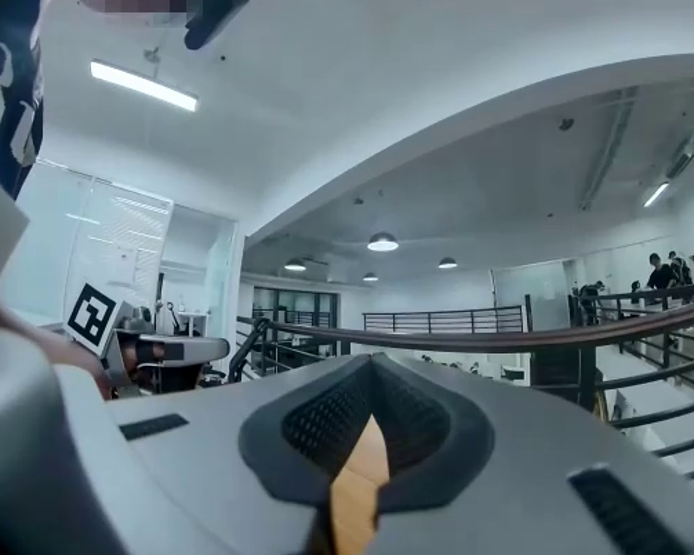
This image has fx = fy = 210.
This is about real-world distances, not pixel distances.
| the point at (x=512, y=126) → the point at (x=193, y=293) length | 23 feet |
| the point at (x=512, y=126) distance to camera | 6 feet |
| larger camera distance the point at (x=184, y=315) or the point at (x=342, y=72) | the point at (x=184, y=315) |
